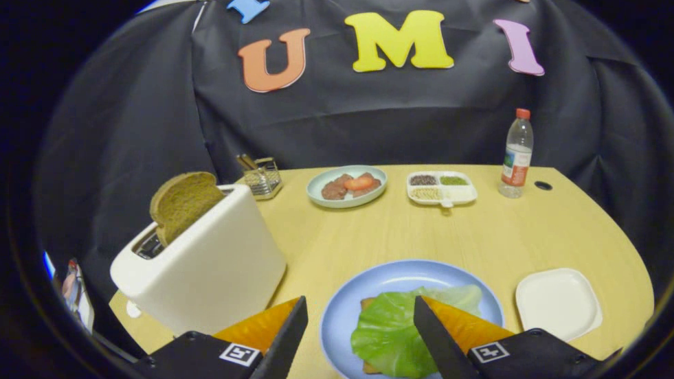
If you measured from the camera, would the pale wooden table at pixel (401, 234) or the crinkled green lettuce leaf at pixel (396, 329) be closer? Answer in JSON. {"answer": "crinkled green lettuce leaf"}
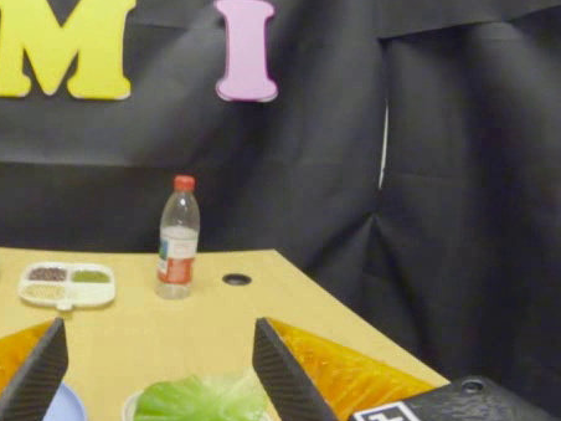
If you measured from the camera, would the spot at (484, 15) or the spot at (314, 153) be closer? Answer in JSON. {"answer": "spot at (484, 15)"}
